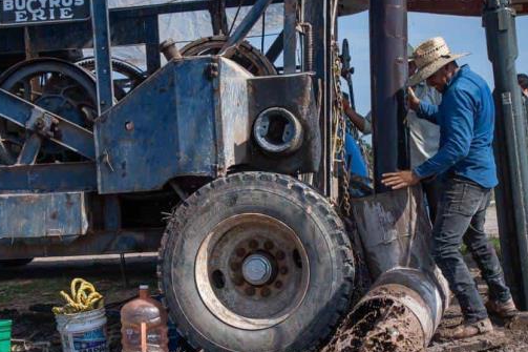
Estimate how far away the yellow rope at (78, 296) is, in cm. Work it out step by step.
Edges: (53, 307), (102, 307)
Actual span ~ 34.7 cm
Span in pixels = 102 - 53 = 49 px
Focal length ~ 800 px
Depth = focal length * actual span / span in pixels = 800 * 34.7 / 49 = 566.5 cm
